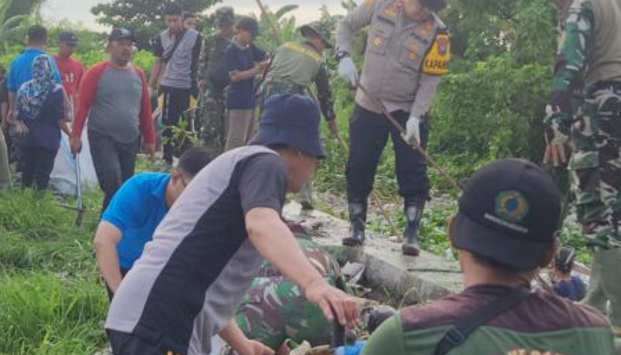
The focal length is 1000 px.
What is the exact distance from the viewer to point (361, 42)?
14.1m

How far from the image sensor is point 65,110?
30.5 ft

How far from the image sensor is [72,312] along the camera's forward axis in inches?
230

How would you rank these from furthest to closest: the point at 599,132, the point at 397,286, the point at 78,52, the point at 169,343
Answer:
the point at 78,52, the point at 397,286, the point at 599,132, the point at 169,343

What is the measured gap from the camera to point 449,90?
12097 mm

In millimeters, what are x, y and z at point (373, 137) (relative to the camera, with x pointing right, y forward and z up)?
(401, 6360, 251)

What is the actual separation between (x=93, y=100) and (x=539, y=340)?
644 centimetres

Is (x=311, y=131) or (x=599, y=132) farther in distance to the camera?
(x=599, y=132)

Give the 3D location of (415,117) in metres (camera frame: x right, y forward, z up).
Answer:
(0.66, 6.26, 0.38)

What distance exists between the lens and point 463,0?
44.9 ft

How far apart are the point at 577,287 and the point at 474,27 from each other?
864 centimetres

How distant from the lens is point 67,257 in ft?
24.6

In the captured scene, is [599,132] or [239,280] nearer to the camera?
[239,280]

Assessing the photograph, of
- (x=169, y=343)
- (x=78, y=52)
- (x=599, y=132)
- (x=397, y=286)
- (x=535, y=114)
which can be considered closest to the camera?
(x=169, y=343)

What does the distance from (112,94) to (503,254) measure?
631cm

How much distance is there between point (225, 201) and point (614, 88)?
2.57 metres

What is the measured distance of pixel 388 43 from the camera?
6305mm

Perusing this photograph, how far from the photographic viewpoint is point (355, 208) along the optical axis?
654 cm

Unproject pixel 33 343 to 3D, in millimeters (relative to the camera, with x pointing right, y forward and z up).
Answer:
(-1517, 5534, -909)

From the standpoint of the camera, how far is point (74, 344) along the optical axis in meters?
5.36

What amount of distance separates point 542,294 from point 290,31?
1733 cm

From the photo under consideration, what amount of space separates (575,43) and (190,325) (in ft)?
8.50

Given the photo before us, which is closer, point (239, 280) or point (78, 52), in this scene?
point (239, 280)
